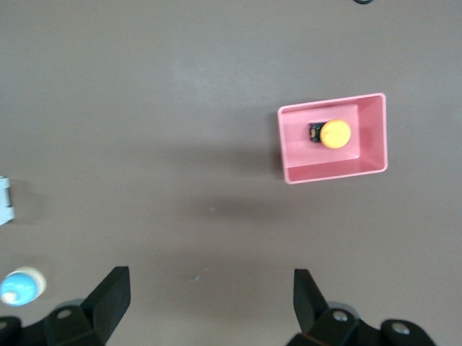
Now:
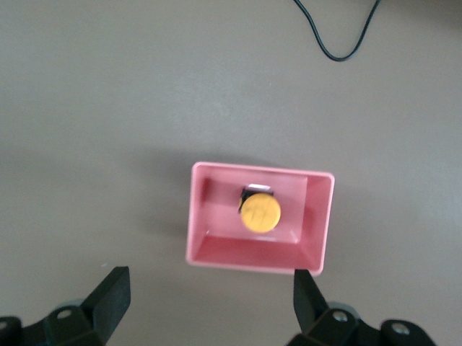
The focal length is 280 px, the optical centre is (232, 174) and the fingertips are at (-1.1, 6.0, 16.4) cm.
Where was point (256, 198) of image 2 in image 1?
[331, 123]
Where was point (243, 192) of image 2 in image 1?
[312, 125]
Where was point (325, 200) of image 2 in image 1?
[379, 114]
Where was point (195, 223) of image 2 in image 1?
[286, 153]
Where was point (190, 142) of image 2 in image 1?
[261, 98]
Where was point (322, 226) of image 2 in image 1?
[380, 136]
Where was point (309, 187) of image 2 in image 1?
[360, 111]
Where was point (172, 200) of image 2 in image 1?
[256, 146]
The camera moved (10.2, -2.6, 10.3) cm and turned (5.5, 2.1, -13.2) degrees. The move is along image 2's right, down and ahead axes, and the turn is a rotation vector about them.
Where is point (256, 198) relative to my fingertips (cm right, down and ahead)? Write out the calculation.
Match in image 1: (331, 123)
Lens distortion: small
Corrected for the turn = (331, 123) rotated by (-5.5, -2.1, 13.2) degrees = (325, 173)
Disparity in x = 325 − 256 = 69 px
Pixels from centre = 325 − 232 = 93 px
Depth = (focal length × move right − pixels from centre × move ahead) / disparity = (280 × 10.2 − 93 × 10.3) / 69 = (2856 − 957.9) / 69 = 1898.1 / 69 = 27.5 cm
Right of the camera = (x − centre x) × depth / focal length = (256 − 232) × 27.5 / 280 = 2.4 cm
Down from the camera = (y − centre y) × depth / focal length = (198 − 174) × 27.5 / 280 = 2.4 cm
From the fingertips = (right, down, depth) − fingertips = (2.4, 2.4, 27.5) − (-1.1, 6.0, 16.4) = (3.5, -3.6, 11.1) cm
Would the fingertips close on that exact spot? no
